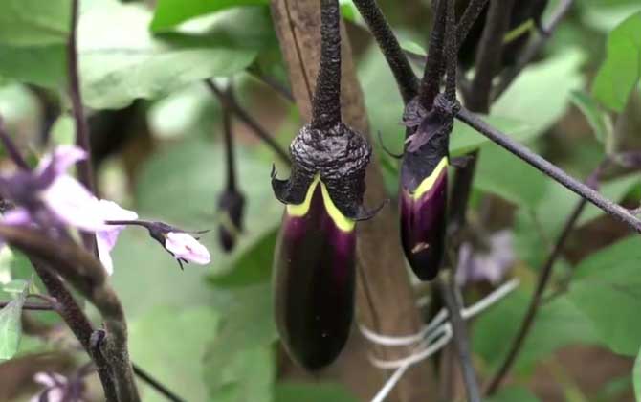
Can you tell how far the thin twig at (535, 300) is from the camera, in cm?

approximately 77.5 cm

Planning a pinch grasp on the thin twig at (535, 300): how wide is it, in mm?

approximately 5 mm

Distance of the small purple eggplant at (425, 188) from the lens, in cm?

approximately 54.8 cm

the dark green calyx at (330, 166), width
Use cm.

approximately 3.8 cm

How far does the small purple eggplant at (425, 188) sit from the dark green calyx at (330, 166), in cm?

approximately 4.2 cm

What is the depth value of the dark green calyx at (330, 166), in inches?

approximately 21.2 in

